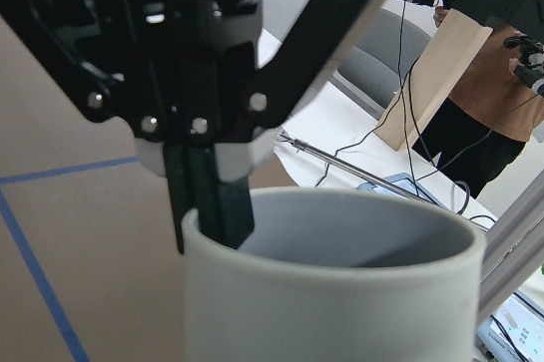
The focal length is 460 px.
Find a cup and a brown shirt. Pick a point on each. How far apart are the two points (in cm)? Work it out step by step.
Cup: at (351, 276), depth ≈ 12.0 cm
Brown shirt: at (487, 92), depth ≈ 148.9 cm
Offset across the image ≈ 64.2 cm
Depth offset = 148.9 - 12.0 = 136.9 cm
Distance = √(offset across the image² + depth offset²) = √(64.2² + 136.9²) = 151.2 cm
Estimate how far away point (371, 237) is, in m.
0.19
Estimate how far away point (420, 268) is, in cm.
12.4
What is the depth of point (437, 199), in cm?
108.6
